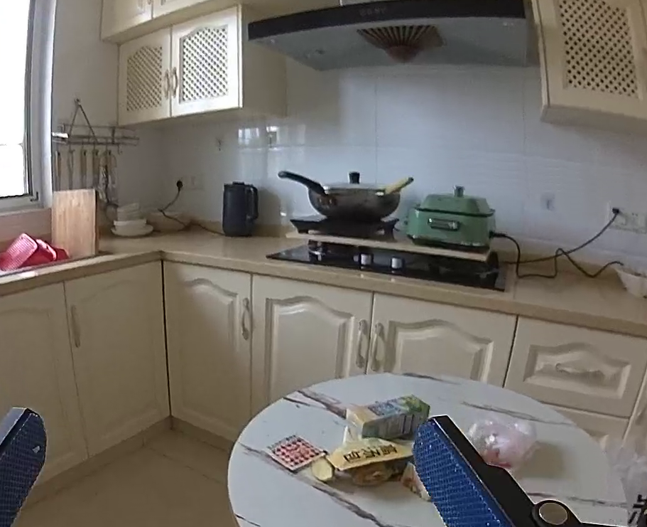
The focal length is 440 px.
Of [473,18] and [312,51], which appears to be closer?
[473,18]

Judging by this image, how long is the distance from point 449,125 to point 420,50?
339mm

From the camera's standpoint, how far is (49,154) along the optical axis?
5.640 ft

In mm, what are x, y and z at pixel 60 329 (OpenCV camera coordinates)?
(-835, 208, 1254)

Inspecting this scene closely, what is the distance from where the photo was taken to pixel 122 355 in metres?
1.52

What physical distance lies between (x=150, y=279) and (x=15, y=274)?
0.55 meters

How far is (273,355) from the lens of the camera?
4.962 feet

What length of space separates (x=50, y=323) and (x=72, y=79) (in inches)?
49.33

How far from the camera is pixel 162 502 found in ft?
4.44

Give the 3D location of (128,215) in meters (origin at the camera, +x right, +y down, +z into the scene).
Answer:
(-0.911, -0.238, 1.980)

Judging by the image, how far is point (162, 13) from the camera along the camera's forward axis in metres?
1.69

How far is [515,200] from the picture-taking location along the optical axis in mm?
1650

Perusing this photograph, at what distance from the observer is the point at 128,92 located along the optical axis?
200.2 cm

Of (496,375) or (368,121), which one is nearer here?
(496,375)

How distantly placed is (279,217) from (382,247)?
860mm

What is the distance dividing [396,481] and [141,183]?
2119 millimetres

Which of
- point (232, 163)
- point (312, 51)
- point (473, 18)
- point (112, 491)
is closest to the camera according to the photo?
point (473, 18)

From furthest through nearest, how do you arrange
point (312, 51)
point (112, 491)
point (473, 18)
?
point (312, 51) > point (112, 491) > point (473, 18)

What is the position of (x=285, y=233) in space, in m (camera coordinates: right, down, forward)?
(-0.176, -0.138, 2.089)

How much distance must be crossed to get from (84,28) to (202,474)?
2.12m

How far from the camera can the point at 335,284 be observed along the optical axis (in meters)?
1.36

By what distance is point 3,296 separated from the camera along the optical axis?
1.06 meters

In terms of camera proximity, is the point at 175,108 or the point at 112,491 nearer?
the point at 112,491
